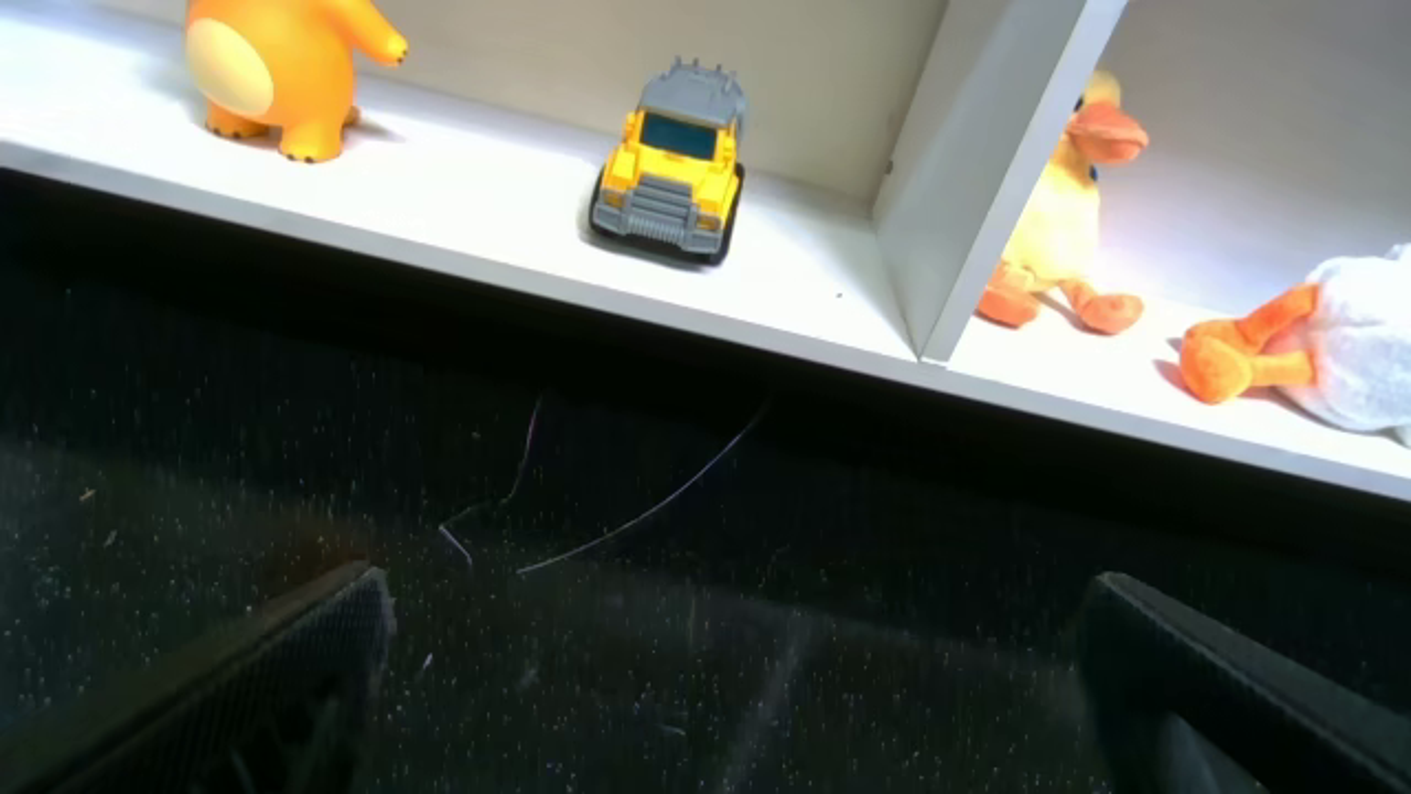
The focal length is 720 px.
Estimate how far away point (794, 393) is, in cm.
43.2
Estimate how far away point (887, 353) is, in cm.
29.9
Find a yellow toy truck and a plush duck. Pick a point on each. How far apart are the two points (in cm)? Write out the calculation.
Yellow toy truck: pixel (673, 173), depth ~ 29.4 cm
Plush duck: pixel (1050, 250), depth ~ 34.2 cm
Offset across the image ~ 18.1 cm
Depth offset = 34.2 - 29.4 = 4.8 cm
Total distance = sqrt(offset across the image**2 + depth offset**2) = sqrt(18.1**2 + 4.8**2) = 18.7 cm
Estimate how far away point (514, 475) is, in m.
0.326
